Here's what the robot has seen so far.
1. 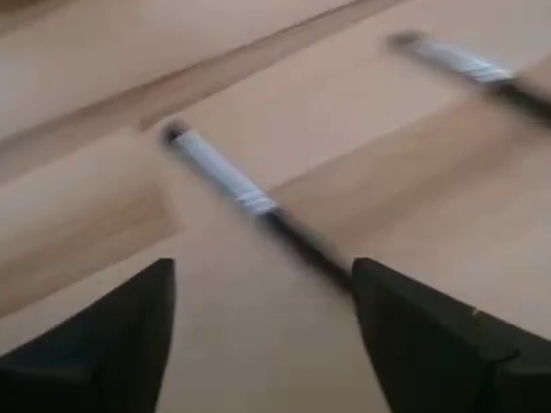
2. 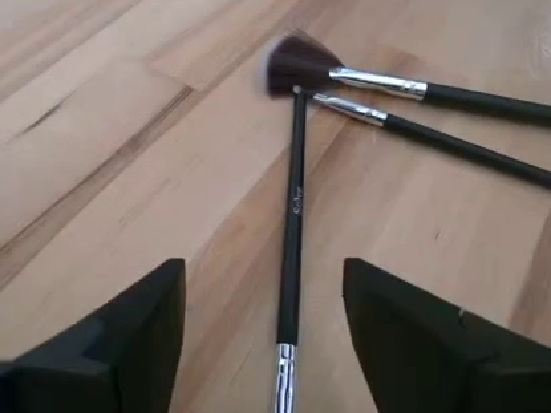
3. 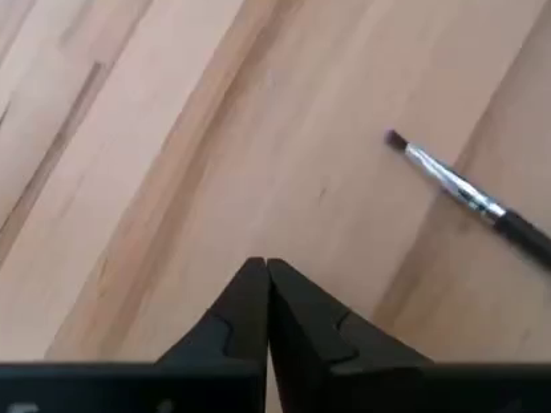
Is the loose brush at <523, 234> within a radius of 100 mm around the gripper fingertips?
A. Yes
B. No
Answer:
A.
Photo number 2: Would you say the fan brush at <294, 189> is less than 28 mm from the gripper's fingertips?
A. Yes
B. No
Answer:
B.
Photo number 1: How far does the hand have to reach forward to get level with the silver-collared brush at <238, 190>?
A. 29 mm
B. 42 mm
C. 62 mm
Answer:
B.
